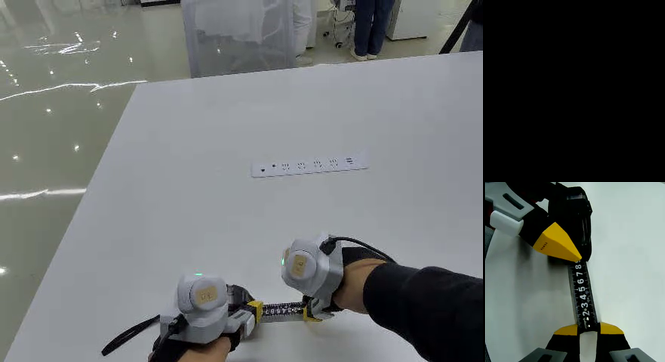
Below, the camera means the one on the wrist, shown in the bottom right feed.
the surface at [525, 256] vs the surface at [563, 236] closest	The surface at [563, 236].
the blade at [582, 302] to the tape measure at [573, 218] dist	9 cm.
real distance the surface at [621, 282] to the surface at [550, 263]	11 cm.
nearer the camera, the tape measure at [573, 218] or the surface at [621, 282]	The tape measure at [573, 218].
